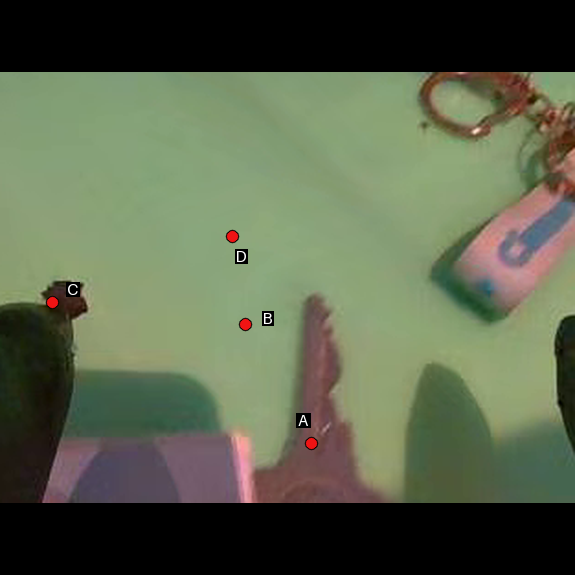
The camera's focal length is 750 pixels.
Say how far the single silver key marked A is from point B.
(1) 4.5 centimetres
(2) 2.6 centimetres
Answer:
(2) 2.6 centimetres
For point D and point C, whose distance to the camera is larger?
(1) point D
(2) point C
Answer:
(1) point D
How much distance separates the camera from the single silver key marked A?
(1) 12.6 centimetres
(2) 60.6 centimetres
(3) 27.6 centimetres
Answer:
(1) 12.6 centimetres
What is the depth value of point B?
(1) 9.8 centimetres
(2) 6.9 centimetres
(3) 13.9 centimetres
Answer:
(3) 13.9 centimetres
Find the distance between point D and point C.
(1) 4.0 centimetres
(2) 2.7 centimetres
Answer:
(1) 4.0 centimetres
